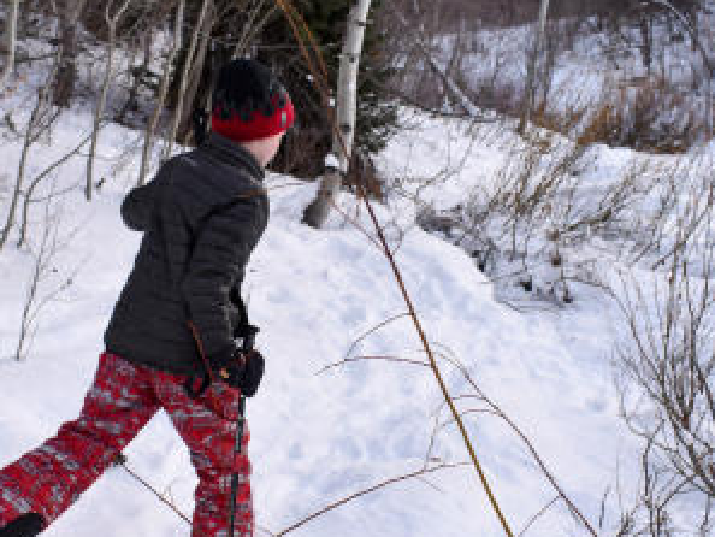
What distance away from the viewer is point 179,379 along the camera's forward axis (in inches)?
78.0

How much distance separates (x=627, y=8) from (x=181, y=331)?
26977mm

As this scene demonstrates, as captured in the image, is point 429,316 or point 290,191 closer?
point 429,316

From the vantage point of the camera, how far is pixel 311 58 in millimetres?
720

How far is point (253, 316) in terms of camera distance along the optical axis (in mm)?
4383

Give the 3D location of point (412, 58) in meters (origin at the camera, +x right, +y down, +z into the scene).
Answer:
(0.85, -3.36, 12.71)

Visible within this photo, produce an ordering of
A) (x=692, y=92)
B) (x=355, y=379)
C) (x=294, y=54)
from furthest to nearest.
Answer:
(x=692, y=92) > (x=294, y=54) > (x=355, y=379)

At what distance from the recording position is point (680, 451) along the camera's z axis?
322 cm

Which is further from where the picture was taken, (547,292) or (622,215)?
(622,215)

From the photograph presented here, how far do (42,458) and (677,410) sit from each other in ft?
8.58

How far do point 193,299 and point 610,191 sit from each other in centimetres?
550

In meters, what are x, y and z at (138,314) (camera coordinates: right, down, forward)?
(-0.58, 0.12, 1.97)

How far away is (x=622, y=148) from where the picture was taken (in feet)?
36.3

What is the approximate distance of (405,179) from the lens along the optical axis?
25.3 ft

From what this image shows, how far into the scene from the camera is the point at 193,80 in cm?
699

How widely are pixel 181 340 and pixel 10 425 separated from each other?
108 centimetres

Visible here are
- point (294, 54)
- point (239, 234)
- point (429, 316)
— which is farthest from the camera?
point (294, 54)

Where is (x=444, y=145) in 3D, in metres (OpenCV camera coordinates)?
(1.16, -1.68, 10.83)

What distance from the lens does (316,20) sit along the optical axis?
7.87 metres

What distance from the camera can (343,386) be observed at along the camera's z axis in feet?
12.4

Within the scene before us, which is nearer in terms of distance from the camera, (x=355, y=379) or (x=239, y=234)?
(x=239, y=234)

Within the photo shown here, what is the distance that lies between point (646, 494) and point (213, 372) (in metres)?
1.65

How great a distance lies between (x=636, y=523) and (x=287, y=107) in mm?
1861
